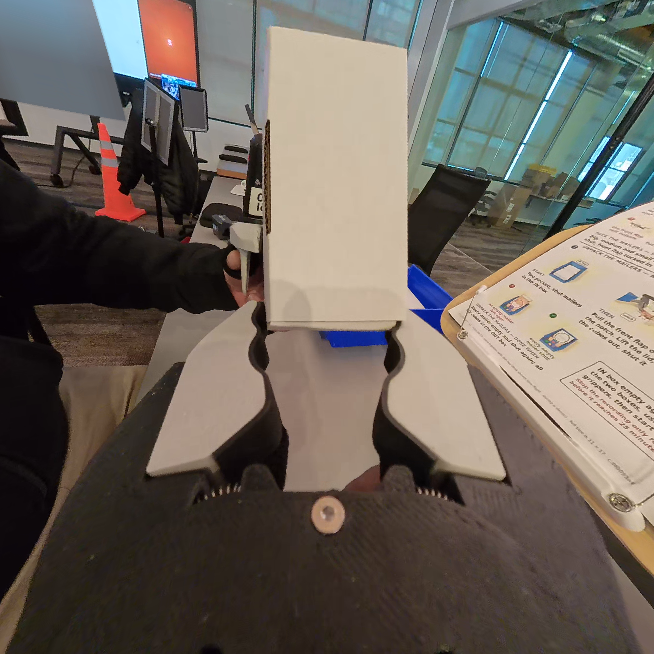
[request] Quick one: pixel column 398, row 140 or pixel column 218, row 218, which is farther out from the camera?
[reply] pixel column 218, row 218
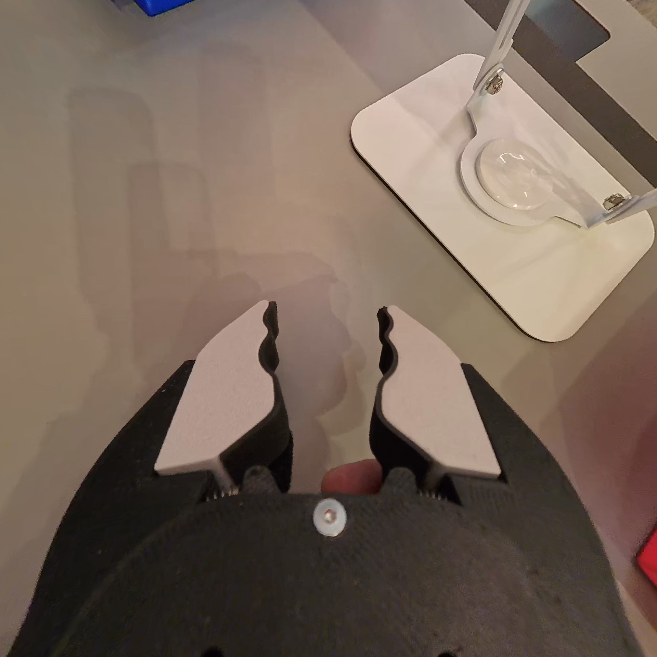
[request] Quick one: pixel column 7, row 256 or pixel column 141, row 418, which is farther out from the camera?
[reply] pixel column 7, row 256
